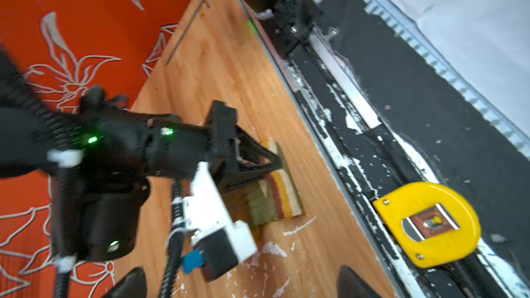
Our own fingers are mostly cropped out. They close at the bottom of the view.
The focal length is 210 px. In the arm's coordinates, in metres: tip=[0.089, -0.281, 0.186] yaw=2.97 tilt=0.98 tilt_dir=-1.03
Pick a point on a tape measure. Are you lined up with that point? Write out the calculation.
Tape measure: pixel (431, 220)
Where the gripper would land, going straight down: (352, 238)
Gap right in the image ≈ 0.064 m
Gap up in the image ≈ 0.020 m
Image right, in the arm's axes = (cos(yaw), sin(yaw)) = (cos(2.97), sin(2.97)) = (-0.985, 0.171)
Image up, in the arm's axes = (-sin(yaw), cos(yaw)) = (-0.171, -0.985)
Move = gap right × image right + gap up × image up = 0.064 × (-0.985, 0.171) + 0.020 × (-0.171, -0.985) = (-0.066, -0.009) m
New position = tip + move = (0.089, -0.281) + (-0.066, -0.009) = (0.023, -0.290) m
Length of the move = √((-0.066)² + (-0.009)²) = 0.067 m
Lined up (within 0.02 m)? 0.067 ≥ 0.02, so no
